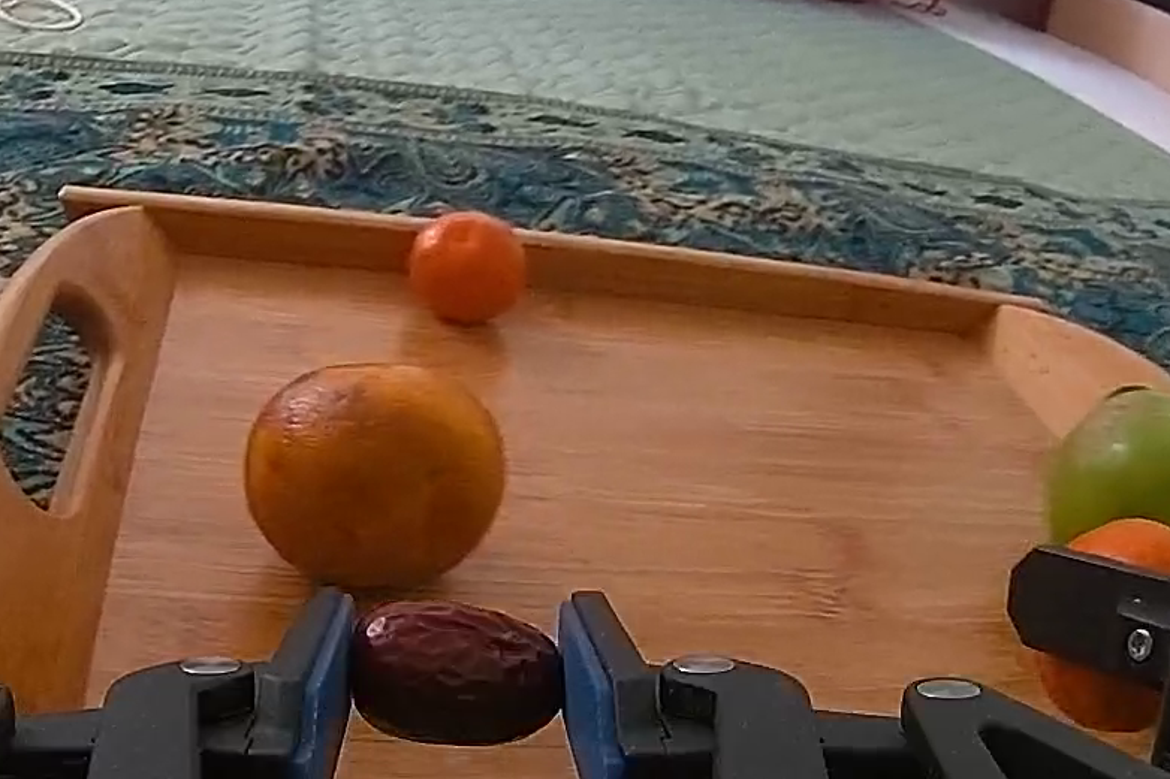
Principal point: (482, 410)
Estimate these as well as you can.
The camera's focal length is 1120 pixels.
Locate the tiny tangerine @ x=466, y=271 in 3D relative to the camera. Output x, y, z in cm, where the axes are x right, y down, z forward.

(0.1, -2.2, 33.6)

